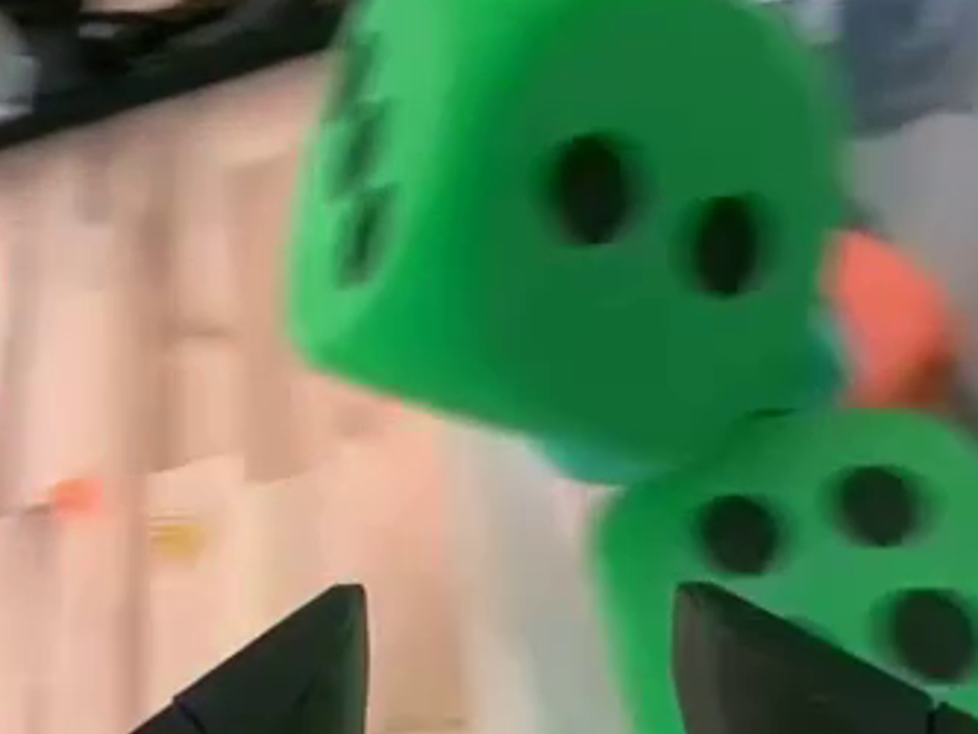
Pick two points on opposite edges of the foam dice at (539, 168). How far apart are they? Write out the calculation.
Real size ≈ 9.1 cm
Endpoints: (323, 109), (824, 247)
Apparent size = √((824 - 323)² + (247 - 109)²) = 520 px
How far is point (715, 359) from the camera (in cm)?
15.4
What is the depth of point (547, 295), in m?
0.140
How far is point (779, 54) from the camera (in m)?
0.147
